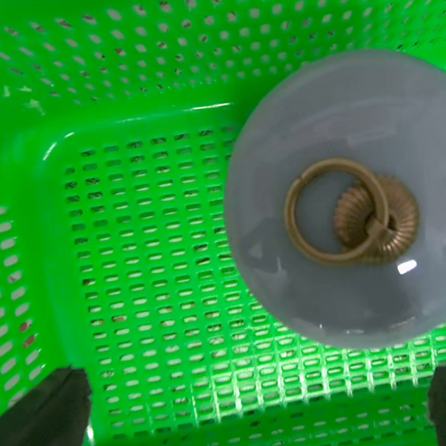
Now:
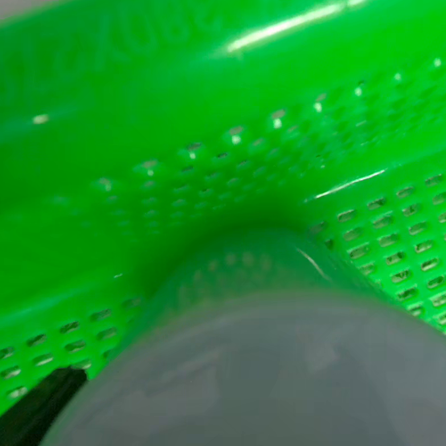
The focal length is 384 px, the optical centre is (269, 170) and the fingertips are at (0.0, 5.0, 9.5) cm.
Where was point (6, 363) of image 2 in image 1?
[159, 148]
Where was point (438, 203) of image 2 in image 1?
out of view
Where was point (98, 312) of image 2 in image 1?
[226, 126]
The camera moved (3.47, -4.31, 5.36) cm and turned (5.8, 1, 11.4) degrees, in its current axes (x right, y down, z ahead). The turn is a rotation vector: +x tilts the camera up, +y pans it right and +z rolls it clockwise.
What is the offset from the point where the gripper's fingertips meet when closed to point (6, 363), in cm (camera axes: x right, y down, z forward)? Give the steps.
Same point in image 1: (159, 148)
Lens distortion: small, but non-square pixels can throw off triangulation
Depth: about 13.2 cm
Right of the camera: about -9.0 cm
Down from the camera: about 6.2 cm
Offset = (right, down, depth) - fingertips = (-9.0, 6.2, 13.2) - (0.0, 5.0, 9.5) = (-9.0, 1.2, 3.7) cm
Between the fingers? no
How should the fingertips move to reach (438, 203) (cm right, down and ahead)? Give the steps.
Same point in image 1: out of view, so can't triangulate
Depth: about 13.7 cm
Right of the camera = (x - centre x) * depth / focal length = (438 - 269) * 13.7 / 384 = 6.0 cm
Down from the camera = (y - centre y) * depth / focal length = (203 - 170) * 13.7 / 384 = 1.2 cm
Offset = (right, down, depth) - fingertips = (6.0, 1.2, 13.7) - (0.0, 5.0, 9.5) = (6.0, -3.8, 4.2) cm
Between the fingers? no
